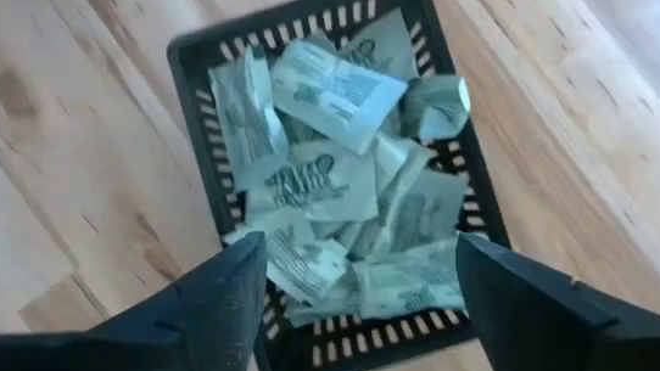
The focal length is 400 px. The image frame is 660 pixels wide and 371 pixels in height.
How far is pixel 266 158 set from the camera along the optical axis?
0.563ft

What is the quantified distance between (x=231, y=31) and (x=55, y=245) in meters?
0.158

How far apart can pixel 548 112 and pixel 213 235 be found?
0.641 feet

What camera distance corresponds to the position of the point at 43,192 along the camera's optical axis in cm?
22.0

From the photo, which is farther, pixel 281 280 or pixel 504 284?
pixel 281 280

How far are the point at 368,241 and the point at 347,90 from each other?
0.222 ft

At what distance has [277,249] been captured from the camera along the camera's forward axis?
0.540 ft

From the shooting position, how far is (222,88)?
0.184 meters

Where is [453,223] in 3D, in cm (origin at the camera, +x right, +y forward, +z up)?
(5.6, 17.9, -1.7)

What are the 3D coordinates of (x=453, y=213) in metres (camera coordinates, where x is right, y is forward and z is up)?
(0.055, 0.177, -0.012)

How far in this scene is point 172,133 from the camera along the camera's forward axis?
0.220 metres

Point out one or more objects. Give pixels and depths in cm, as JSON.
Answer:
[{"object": "black tray", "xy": [196, 50], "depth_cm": 16.9}]

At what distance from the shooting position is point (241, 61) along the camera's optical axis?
0.179 meters

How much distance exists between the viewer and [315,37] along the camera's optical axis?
18.2 cm

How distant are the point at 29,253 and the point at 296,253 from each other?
16.2cm

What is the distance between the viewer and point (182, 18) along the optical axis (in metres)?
0.220

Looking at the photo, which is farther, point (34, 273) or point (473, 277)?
point (34, 273)

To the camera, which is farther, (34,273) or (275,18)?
(34,273)
